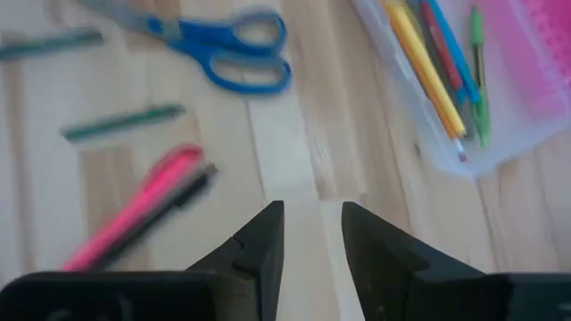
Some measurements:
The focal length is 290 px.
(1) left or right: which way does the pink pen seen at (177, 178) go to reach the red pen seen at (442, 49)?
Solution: Right.
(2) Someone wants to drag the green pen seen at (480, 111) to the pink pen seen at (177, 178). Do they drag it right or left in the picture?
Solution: Left.
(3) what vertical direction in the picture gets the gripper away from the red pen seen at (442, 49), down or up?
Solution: Down.
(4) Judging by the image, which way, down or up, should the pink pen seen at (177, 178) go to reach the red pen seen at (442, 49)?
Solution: Up.
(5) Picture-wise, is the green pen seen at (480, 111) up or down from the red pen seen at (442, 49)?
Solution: Down.
